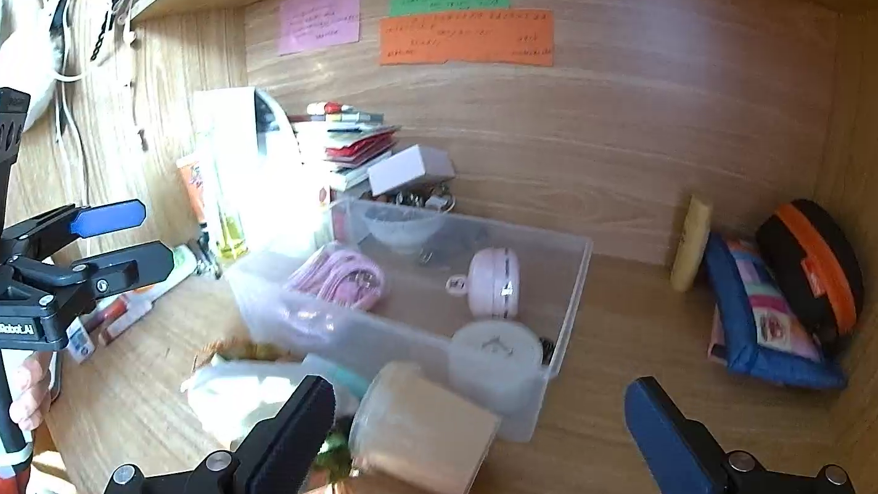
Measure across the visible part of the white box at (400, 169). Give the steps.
True span ≈ 9.6 cm
Edge pixels: (368, 177), (449, 158)
Apparent span = √((449 − 368)² + (177 − 158)²) = 83 px
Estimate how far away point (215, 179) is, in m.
0.384
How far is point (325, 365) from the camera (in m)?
0.259
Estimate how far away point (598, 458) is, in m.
0.218
